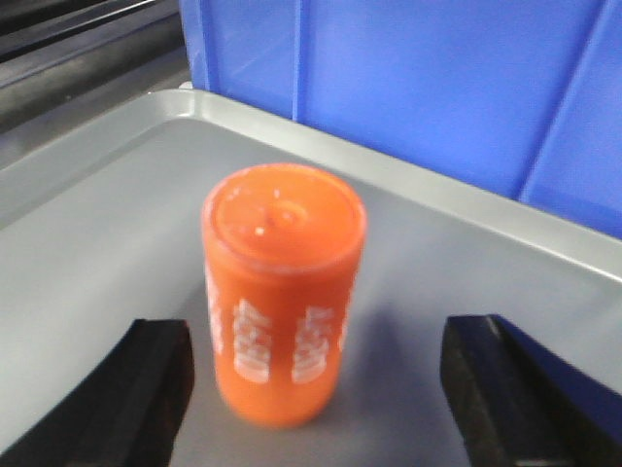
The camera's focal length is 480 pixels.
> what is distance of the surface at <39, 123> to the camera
~312 millimetres
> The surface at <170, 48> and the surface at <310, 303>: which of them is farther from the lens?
the surface at <170, 48>
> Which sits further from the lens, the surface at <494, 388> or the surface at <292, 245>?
the surface at <292, 245>
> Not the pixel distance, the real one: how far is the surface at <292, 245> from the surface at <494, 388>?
~61 millimetres
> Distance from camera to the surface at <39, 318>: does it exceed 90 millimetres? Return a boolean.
true
